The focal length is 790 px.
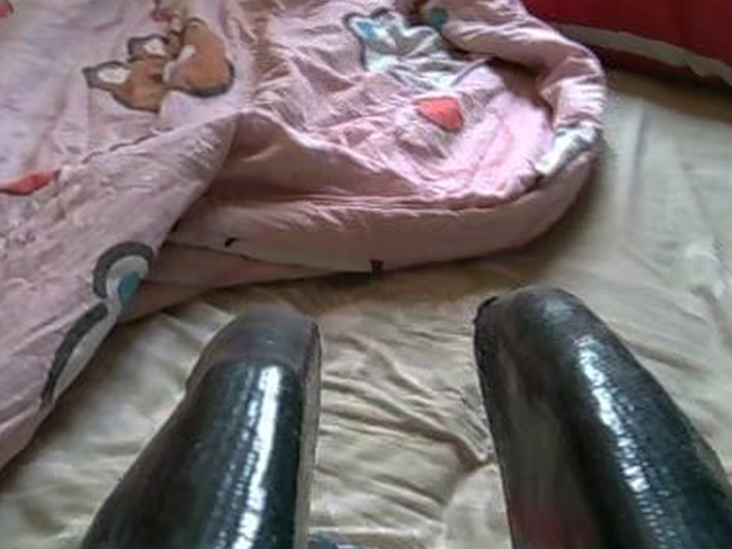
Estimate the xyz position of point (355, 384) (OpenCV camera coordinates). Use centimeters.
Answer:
(-0.8, 7.6, 52.9)

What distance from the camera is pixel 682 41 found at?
0.92m

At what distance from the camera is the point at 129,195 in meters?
0.54

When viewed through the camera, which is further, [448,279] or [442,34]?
[442,34]

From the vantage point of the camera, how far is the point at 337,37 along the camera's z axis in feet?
3.06

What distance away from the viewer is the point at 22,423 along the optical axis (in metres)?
0.44

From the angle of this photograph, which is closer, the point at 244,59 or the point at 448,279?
the point at 448,279

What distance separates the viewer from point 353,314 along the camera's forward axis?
59.3 cm

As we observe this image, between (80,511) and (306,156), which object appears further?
(306,156)

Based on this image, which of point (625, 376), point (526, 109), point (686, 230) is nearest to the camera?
point (625, 376)

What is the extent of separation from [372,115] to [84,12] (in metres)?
0.40

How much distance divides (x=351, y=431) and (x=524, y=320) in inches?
16.46

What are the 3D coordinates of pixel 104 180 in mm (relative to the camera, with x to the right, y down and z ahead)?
(-190, -67, 567)

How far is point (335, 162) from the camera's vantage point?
63.4 centimetres

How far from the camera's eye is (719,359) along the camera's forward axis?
22.71 inches

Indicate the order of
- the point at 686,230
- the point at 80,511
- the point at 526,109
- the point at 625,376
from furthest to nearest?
the point at 526,109 > the point at 686,230 > the point at 80,511 > the point at 625,376

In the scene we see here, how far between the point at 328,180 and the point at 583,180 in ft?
0.79

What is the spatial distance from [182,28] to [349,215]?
0.48 meters

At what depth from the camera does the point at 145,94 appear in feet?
2.76

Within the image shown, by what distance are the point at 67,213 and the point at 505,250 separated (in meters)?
0.35

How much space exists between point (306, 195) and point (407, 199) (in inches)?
3.23

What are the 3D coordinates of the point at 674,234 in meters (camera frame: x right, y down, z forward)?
(0.279, -0.035, 0.708)

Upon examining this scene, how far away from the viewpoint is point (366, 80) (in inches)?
34.96
